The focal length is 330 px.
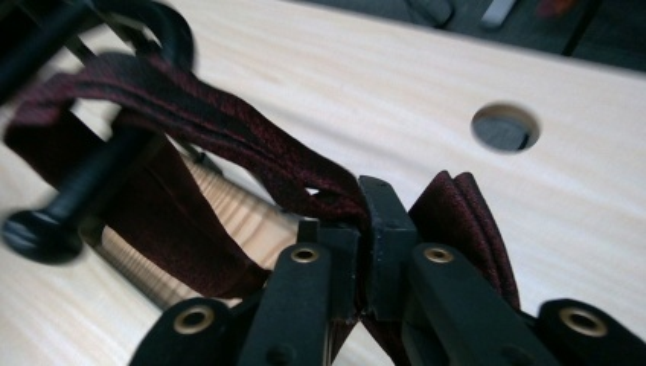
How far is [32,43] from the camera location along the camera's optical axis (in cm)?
15.1

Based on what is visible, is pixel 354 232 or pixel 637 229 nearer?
pixel 354 232

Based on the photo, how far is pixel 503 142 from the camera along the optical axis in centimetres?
26.0

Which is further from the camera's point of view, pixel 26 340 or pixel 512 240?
pixel 26 340

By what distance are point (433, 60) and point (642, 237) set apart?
0.670ft

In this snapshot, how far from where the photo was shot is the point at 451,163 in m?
0.26

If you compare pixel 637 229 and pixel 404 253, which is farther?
pixel 637 229

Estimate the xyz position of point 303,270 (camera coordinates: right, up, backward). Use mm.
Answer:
(-4, -18, -68)

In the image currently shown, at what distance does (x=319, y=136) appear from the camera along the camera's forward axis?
0.961ft

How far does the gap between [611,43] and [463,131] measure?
1.21m

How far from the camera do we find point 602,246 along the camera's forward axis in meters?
0.21

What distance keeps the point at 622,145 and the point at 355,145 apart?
191 mm

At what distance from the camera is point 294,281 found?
0.06 metres

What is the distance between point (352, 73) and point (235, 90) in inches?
4.81

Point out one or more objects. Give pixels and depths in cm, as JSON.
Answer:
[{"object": "round-headed peg", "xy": [46, 221], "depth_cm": 5.9}]

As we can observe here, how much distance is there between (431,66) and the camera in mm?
306

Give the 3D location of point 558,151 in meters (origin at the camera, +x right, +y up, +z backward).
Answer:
(0.173, 0.023, -0.242)

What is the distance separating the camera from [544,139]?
0.816ft
